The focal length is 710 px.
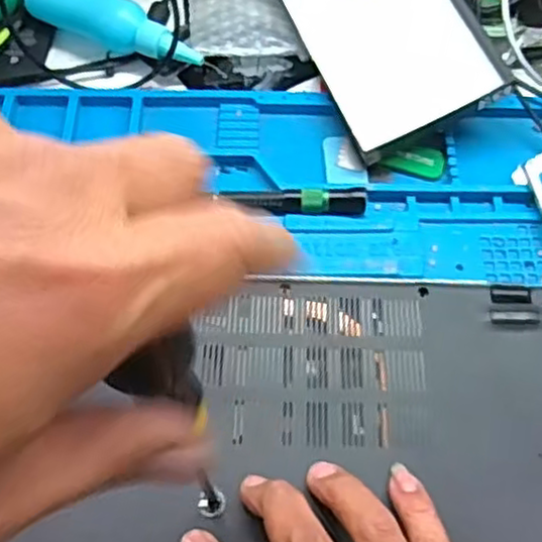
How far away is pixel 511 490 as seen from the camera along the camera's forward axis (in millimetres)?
338

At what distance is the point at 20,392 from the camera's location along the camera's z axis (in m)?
0.12

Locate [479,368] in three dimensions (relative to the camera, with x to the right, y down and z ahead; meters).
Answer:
(0.108, 0.051, 0.363)

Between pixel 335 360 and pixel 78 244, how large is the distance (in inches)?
9.91

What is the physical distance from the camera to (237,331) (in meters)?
0.38

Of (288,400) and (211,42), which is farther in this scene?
(211,42)

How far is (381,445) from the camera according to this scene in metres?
0.34

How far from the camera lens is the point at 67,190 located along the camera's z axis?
0.14 metres

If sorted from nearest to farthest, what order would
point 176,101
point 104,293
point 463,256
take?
point 104,293
point 463,256
point 176,101

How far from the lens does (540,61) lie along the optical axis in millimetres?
498

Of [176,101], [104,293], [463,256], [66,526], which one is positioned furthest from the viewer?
[176,101]

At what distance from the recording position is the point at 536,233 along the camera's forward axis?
42.6cm

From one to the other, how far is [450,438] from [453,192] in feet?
0.52

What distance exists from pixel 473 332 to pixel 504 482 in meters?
0.08

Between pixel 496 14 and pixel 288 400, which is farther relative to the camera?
pixel 496 14

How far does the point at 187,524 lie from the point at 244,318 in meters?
0.10

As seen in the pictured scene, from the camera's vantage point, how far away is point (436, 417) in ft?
1.15

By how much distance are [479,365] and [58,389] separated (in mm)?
277

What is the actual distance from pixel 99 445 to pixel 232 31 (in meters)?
0.38

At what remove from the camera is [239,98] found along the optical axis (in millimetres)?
469

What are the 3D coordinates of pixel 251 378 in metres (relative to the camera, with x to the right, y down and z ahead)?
(-0.009, 0.055, 0.364)

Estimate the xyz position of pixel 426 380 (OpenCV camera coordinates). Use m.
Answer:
(0.080, 0.056, 0.362)

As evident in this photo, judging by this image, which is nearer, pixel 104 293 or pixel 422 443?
pixel 104 293
